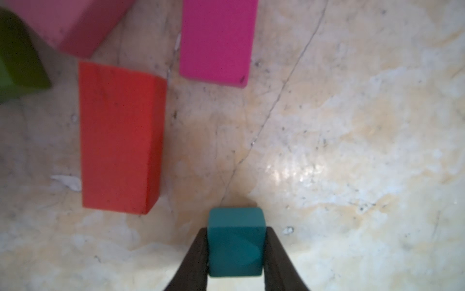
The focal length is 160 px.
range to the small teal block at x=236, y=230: 81 mm
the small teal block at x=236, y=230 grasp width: 28 mm
